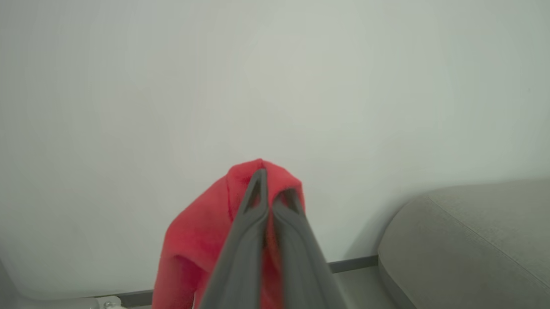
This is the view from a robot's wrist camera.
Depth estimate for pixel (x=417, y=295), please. 0.547 meters.
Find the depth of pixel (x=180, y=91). 0.387 meters.
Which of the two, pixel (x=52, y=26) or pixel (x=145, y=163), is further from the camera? Pixel (x=145, y=163).
